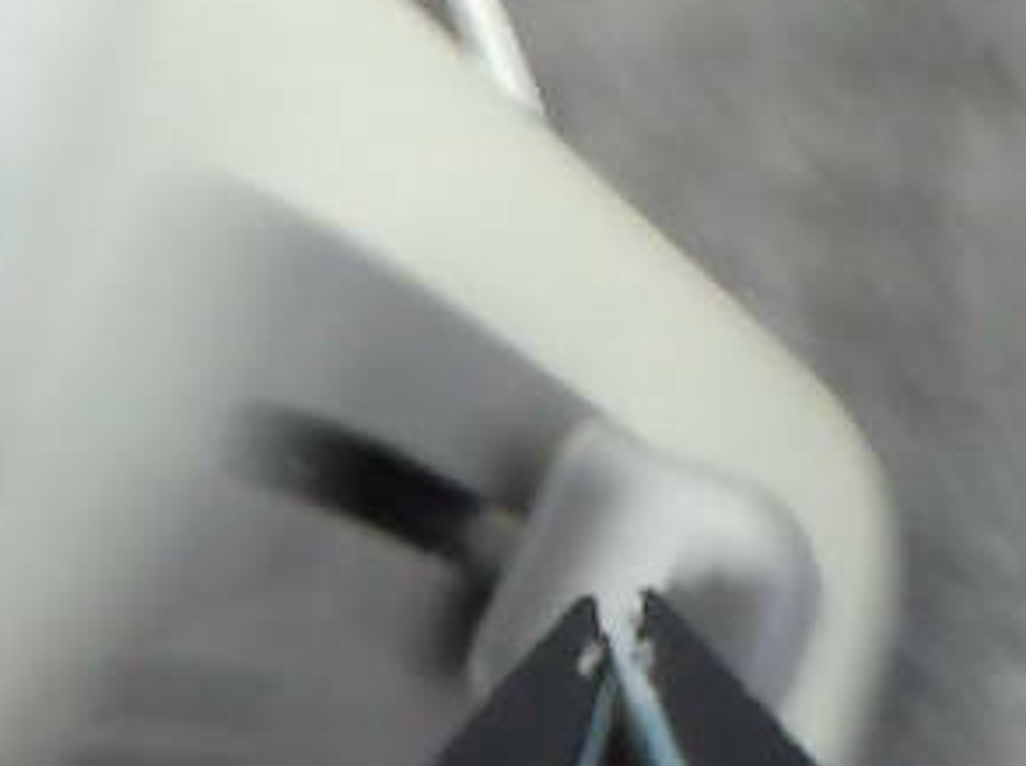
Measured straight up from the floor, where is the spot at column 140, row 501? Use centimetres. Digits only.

15.7

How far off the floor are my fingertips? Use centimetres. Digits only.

12.7

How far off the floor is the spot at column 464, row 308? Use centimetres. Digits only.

13.2

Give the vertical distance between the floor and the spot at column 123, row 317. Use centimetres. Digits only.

16.5

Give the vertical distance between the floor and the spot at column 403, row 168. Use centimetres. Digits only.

14.2

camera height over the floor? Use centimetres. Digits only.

23.4

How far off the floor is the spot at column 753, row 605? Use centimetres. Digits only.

8.6

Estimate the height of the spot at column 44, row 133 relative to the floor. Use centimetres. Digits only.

17.6

